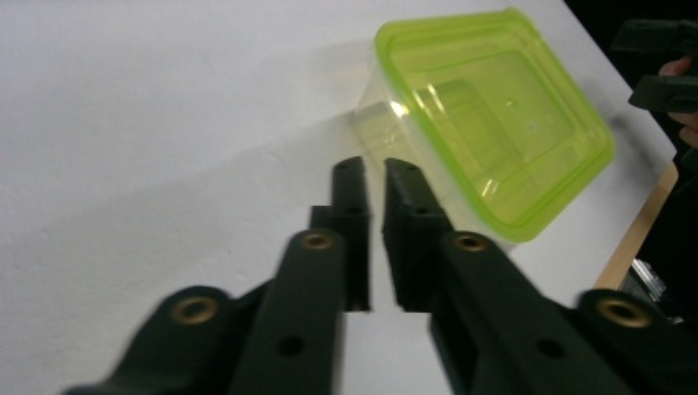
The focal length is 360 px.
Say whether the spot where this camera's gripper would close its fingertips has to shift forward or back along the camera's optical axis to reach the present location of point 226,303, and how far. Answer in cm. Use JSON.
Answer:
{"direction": "back", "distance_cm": 4.6}

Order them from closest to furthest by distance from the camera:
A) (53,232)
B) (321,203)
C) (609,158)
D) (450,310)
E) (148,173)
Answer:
(450,310) < (53,232) < (148,173) < (321,203) < (609,158)

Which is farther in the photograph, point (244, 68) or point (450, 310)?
point (244, 68)

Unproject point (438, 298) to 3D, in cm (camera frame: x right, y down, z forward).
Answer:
(1.9, 2.2, 7.7)

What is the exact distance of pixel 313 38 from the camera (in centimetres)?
20.5

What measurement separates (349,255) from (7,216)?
4.29 inches

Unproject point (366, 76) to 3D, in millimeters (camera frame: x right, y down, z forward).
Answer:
(10, -72, 213)

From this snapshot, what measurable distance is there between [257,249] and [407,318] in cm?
7.3

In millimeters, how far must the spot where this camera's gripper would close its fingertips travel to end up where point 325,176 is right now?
65

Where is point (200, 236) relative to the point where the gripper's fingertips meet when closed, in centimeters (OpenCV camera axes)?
(-6.0, 1.9, 2.6)

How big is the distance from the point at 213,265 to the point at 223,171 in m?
0.039

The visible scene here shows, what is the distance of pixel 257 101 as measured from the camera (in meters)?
0.170

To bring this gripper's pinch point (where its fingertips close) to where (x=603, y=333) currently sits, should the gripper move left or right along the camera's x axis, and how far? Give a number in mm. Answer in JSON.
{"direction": "right", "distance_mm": 36}

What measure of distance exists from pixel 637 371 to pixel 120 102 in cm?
17.0

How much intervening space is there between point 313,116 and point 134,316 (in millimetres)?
117

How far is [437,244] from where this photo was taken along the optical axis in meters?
0.081

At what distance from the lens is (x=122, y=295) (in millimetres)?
115

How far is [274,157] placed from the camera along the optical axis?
162mm

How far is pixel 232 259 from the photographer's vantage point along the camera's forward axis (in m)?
0.136

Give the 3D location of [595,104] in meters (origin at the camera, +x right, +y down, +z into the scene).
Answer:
(0.251, -0.095, 0.361)

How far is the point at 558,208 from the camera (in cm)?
16.2

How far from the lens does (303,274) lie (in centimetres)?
6.7

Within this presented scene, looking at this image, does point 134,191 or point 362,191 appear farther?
point 134,191

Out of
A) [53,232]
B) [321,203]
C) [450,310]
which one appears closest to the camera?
[450,310]

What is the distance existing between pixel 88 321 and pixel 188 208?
0.047m

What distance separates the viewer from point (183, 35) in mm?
166

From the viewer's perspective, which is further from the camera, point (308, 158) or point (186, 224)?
point (308, 158)
